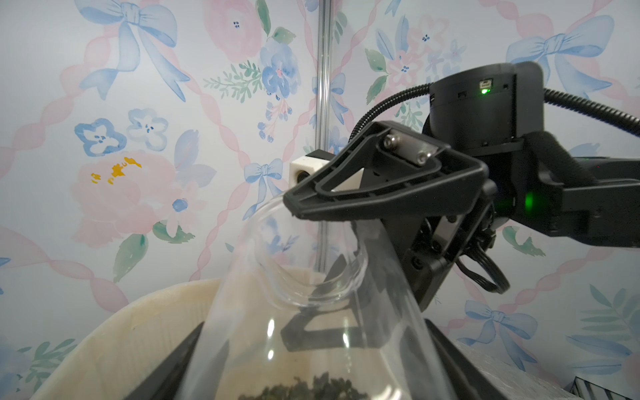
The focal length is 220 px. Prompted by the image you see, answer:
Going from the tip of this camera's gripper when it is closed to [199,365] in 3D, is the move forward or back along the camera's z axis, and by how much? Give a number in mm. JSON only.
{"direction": "back", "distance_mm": 18}

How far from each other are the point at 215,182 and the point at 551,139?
1.841ft

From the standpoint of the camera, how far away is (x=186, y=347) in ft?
0.245

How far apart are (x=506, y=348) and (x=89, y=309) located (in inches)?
35.83

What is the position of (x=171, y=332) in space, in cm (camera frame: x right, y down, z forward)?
(-16.0, 13.4, 24.8)

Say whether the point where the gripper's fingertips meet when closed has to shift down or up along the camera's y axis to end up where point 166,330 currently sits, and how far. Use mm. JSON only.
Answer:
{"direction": "down", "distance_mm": 79}

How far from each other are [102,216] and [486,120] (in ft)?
1.799

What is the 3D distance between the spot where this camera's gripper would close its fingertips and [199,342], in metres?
0.044

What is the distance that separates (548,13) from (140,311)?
2.626 feet

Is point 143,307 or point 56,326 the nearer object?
point 143,307

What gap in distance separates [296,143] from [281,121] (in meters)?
0.087

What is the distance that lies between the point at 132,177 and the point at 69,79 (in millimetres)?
156

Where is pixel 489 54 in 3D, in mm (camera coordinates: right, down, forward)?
(388, -312, 498)

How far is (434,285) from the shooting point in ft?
0.414

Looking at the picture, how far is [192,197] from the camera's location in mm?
507

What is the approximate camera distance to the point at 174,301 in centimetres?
24.7

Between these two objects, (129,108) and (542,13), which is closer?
(129,108)

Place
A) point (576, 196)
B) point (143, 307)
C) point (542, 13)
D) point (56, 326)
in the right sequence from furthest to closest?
point (542, 13) > point (56, 326) > point (143, 307) > point (576, 196)

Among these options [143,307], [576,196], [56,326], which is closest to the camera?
[576,196]

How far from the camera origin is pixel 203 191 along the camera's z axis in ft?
1.718

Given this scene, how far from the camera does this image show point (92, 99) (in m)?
0.363

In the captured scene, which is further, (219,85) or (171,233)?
(219,85)

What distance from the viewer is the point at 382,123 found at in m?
0.138

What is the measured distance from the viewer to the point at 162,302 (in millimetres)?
240

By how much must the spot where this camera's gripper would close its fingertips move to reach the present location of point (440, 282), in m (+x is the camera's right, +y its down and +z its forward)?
(0.072, -0.008, 0.034)

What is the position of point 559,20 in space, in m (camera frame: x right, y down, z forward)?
(0.467, -0.329, 0.427)

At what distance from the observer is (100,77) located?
368 mm
